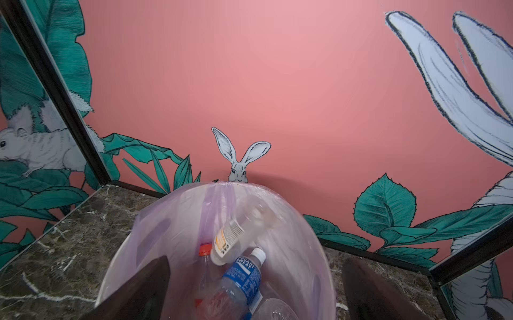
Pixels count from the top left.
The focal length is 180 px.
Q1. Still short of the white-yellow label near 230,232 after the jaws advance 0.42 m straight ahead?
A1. no

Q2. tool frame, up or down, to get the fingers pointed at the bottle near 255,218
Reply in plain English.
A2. For pointing at the bottle near 255,218, the required vertical shift in the gripper's own frame is down.

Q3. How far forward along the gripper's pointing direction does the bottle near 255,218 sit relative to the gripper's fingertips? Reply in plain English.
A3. In the pointing direction, the distance still to close between the jaws and the bottle near 255,218 is 20.2 cm.

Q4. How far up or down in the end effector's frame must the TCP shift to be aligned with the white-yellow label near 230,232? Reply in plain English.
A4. The up/down move of the end effector in its own frame that lines it up with the white-yellow label near 230,232 is 19.1 cm down.

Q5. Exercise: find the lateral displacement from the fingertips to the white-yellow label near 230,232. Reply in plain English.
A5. For the fingers to line up with the white-yellow label near 230,232, the hand should shift 4.5 cm to the left.

